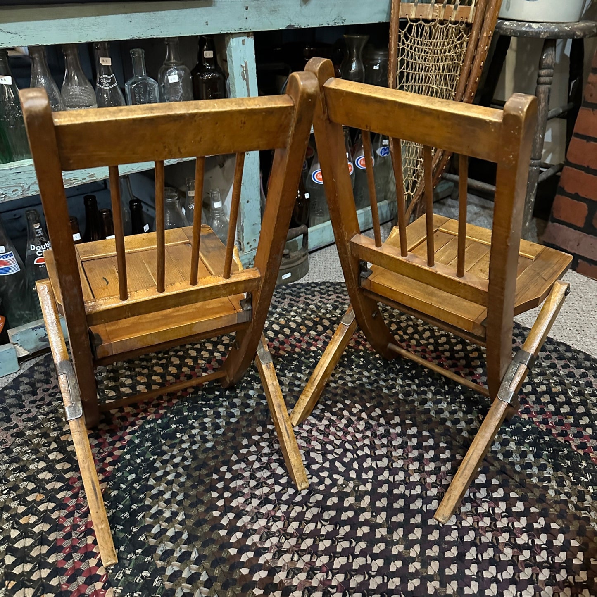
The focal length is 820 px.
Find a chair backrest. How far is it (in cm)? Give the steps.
Pixel: (447, 137)
Opposite edges: (316, 58), (514, 292)
Apparent size = √((514 - 316)² + (292 - 58)²) = 307 px
Physical size ≈ 45.7 cm
Depth = focal length · physical size / apparent size = 820 · 45.7 / 307 = 122.1 cm
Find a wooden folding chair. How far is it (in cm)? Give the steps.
Pixel: (164, 262)
Opposite edges: (103, 563), (193, 101)
Apparent size = √((193 - 103)² + (563 - 101)²) = 471 px
Physical size ≈ 73.7 cm
Depth = focal length · physical size / apparent size = 820 · 73.7 / 471 = 128.3 cm
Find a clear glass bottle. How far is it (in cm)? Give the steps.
Pixel: (36, 255)
Opposite edges: (34, 209), (37, 318)
Apparent size = √((37 - 34)² + (318 - 209)²) = 109 px
Physical size ≈ 24.1 cm
Depth = focal length · physical size / apparent size = 820 · 24.1 / 109 = 181.3 cm
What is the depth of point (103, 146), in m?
1.107
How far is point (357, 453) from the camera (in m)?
1.544
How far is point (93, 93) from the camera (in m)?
1.755
